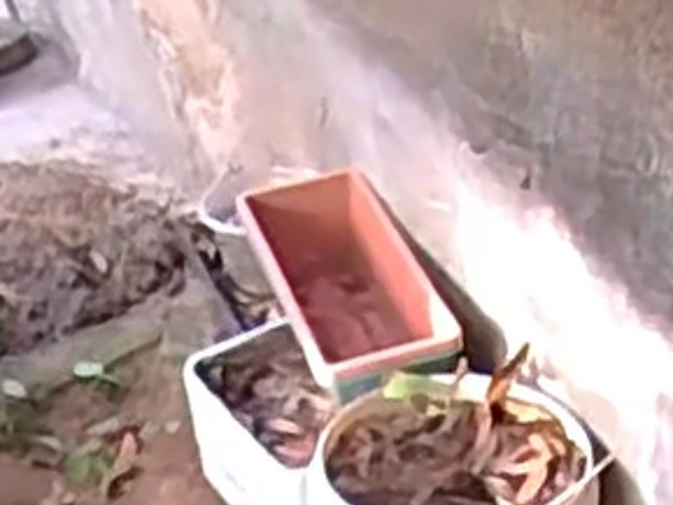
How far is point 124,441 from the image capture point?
7.953 ft

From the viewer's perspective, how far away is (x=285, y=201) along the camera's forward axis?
2165mm

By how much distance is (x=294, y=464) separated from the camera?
1915 millimetres

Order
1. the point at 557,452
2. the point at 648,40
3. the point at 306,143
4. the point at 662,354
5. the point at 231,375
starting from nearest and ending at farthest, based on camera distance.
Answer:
the point at 648,40 < the point at 662,354 < the point at 557,452 < the point at 231,375 < the point at 306,143

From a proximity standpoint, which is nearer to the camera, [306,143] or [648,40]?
[648,40]

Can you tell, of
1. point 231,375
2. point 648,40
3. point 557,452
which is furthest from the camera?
point 231,375

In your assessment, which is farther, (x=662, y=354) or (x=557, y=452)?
(x=557, y=452)

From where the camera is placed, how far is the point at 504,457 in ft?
5.632

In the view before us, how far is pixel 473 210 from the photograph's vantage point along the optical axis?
181.4 cm

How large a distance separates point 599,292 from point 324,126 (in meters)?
0.904

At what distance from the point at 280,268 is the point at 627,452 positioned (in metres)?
0.680

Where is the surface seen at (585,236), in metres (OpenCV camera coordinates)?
(0.260, -0.018, 1.569)

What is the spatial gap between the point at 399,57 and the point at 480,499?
1.869ft

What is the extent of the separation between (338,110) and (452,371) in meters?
0.644

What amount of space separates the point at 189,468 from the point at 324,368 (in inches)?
23.68

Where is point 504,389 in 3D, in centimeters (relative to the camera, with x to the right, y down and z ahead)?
(19.6, 16.1, 176.6)

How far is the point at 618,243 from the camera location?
1.500 metres

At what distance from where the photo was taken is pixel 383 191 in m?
2.111

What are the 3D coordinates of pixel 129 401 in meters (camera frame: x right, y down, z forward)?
(-0.335, 0.244, 2.510)

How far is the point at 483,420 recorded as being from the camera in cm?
175.2

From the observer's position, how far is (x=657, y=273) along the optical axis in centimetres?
145.2

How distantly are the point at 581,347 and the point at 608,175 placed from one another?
26.1 centimetres
